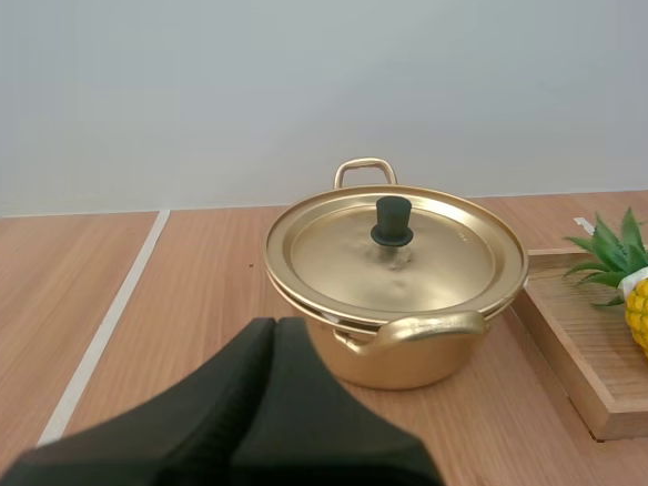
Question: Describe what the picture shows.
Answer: A gold-coloured pot with a black-knobbed lid stands on a wooden surface, with a dark gripper in front of it and a wooden tray holding a yellow pineapple-like item to the right.

Question: depth of point 160,157
No need to be exact.
Answer: 0.46 m

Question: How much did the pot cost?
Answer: I can't tell the pot's price from the photo.

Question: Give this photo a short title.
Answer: Gold pot on a wooden table

